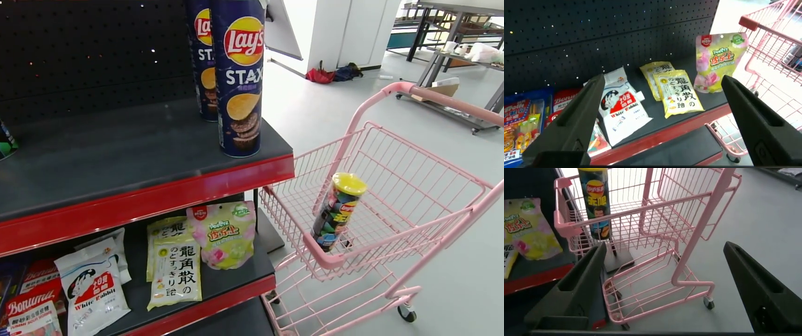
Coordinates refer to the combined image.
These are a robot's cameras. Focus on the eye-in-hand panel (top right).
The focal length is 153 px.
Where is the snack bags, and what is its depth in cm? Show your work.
Pixel: (676, 90)
Opposite edges: (660, 97), (693, 87)
Size in pixels = √((693 - 660)² + (97 - 87)²) = 34 px
Real size ≈ 12.4 cm
Depth = focal length · real size / size in pixels = 153 · 12.4 / 34 = 55.8 cm
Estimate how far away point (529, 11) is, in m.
0.384
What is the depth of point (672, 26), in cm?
57.6
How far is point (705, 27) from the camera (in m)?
0.642
